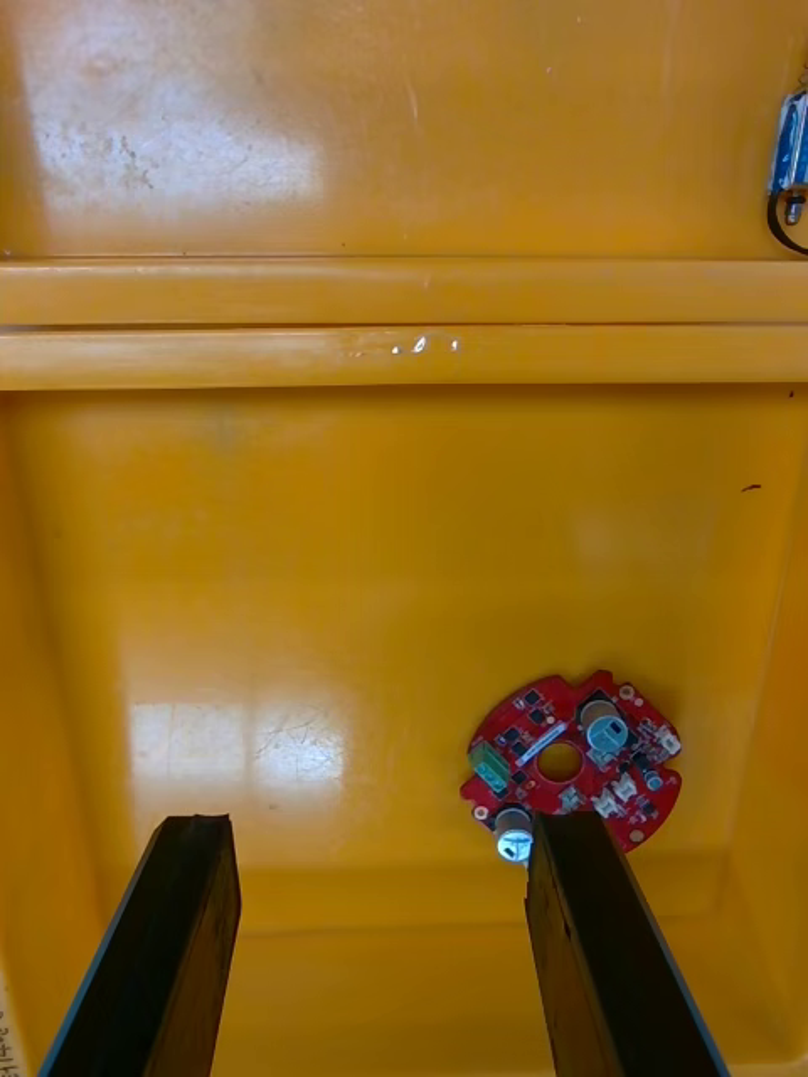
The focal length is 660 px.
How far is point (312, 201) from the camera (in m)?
0.219
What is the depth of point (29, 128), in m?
0.210
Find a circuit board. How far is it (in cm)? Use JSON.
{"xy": [571, 783], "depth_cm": 28.4}
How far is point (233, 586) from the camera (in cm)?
26.1
